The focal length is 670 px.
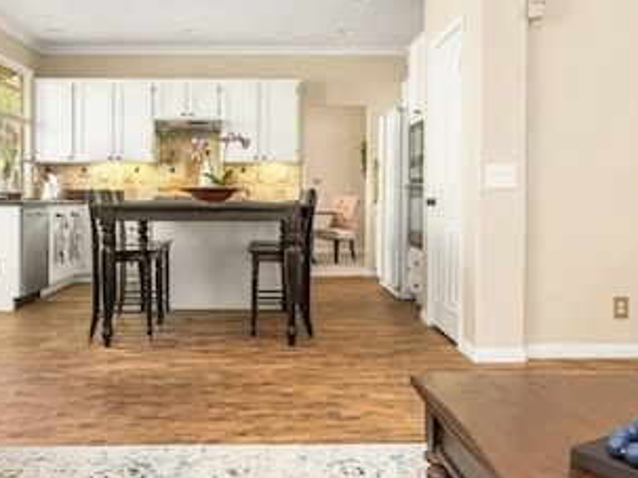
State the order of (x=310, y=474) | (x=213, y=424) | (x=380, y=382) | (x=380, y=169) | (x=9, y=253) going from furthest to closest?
(x=380, y=169), (x=9, y=253), (x=380, y=382), (x=213, y=424), (x=310, y=474)

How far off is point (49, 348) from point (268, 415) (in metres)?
1.91

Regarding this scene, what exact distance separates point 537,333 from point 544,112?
1.30 meters

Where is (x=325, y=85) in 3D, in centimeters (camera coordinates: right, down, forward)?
(6, -188, 806)

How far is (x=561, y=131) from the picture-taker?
13.0ft

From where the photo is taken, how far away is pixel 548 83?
3.94 m

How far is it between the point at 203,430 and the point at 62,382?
1091mm

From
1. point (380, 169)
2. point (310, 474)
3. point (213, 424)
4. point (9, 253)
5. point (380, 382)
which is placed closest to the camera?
point (310, 474)

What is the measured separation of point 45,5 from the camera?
6101 mm

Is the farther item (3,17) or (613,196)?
(3,17)

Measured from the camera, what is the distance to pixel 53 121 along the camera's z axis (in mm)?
7593

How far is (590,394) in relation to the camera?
173cm

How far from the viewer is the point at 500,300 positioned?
389 cm

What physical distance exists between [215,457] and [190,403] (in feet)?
2.26

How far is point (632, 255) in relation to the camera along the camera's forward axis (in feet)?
13.3

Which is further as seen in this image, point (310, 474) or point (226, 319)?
point (226, 319)

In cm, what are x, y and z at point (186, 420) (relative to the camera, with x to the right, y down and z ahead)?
(-57, 76, 284)

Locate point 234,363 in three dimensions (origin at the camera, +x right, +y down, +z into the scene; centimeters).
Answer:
(-49, 70, 381)

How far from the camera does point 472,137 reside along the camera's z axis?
3986 mm

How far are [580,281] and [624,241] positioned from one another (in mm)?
355

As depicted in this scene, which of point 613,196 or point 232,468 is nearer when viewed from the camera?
point 232,468

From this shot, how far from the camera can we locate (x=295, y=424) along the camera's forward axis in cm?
282

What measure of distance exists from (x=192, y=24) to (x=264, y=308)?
326cm
